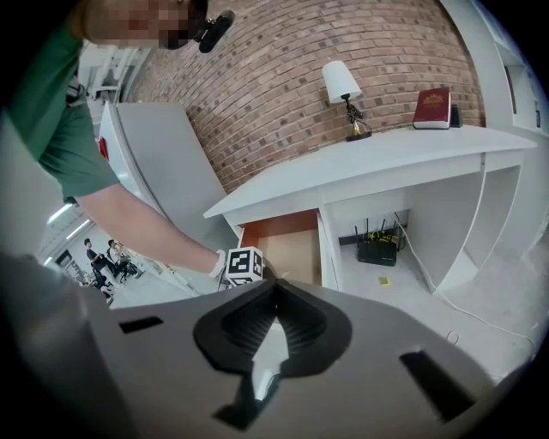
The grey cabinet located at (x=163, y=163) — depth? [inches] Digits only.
21.9
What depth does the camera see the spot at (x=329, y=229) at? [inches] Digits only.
13.7
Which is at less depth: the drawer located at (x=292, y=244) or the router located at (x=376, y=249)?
drawer
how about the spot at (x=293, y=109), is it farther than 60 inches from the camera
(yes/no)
no
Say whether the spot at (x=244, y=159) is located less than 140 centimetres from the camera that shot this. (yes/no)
yes
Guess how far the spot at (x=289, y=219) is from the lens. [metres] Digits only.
0.433
